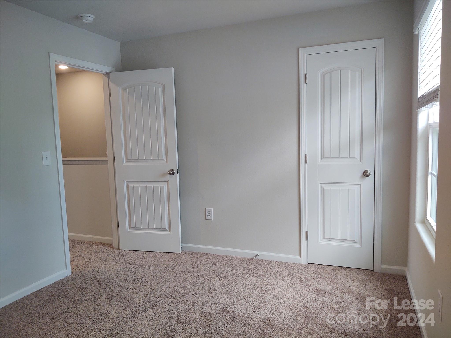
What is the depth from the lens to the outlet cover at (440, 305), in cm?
173.2
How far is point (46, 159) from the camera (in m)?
3.175
